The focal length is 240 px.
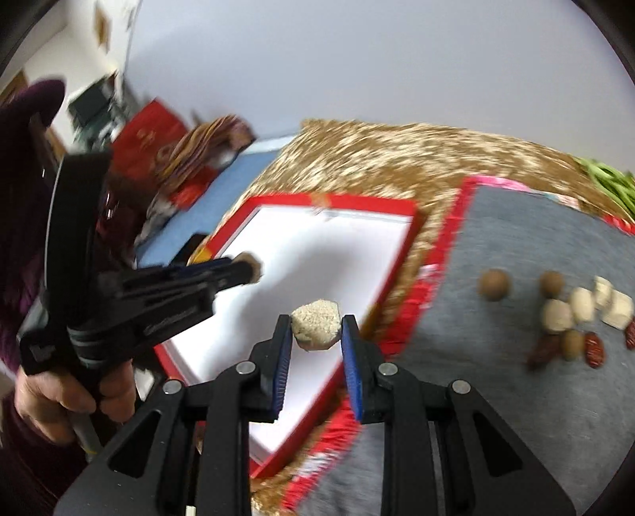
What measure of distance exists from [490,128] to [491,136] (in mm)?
16

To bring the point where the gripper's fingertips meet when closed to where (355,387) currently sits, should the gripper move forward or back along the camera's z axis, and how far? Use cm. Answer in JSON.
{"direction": "back", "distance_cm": 5.5}

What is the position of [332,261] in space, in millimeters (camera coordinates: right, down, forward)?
(16, -1, 240)

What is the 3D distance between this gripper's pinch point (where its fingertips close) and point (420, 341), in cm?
7.5

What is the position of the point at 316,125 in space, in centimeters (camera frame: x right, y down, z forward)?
(0.3, -29.1, 46.3)

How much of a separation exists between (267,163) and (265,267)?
30.7 cm

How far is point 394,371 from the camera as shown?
0.075 metres

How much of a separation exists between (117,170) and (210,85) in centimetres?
39.1

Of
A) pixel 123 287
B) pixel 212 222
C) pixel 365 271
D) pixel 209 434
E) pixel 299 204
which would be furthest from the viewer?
pixel 212 222

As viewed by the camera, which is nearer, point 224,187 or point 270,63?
point 270,63

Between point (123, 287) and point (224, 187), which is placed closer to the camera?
point (123, 287)

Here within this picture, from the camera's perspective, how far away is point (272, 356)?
86 millimetres

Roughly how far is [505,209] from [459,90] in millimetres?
202

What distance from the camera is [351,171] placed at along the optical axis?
319 millimetres

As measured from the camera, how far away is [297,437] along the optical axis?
5.03 inches

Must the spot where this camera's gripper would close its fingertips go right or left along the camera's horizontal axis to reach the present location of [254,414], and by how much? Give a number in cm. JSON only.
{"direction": "left", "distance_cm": 2.0}

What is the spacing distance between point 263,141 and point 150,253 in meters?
0.423

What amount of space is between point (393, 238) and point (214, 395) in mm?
203

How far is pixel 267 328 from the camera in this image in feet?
0.721

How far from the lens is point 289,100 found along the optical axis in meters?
0.450

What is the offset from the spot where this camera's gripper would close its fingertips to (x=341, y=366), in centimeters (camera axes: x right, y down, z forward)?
(1.5, 3.0, 1.7)

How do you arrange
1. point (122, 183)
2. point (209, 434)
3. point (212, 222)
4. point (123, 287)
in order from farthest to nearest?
point (122, 183)
point (212, 222)
point (123, 287)
point (209, 434)

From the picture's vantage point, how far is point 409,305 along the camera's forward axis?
0.167 meters

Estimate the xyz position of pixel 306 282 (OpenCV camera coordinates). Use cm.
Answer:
(-0.8, 1.9, 23.7)

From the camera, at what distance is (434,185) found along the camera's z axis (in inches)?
9.21

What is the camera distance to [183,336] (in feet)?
0.873
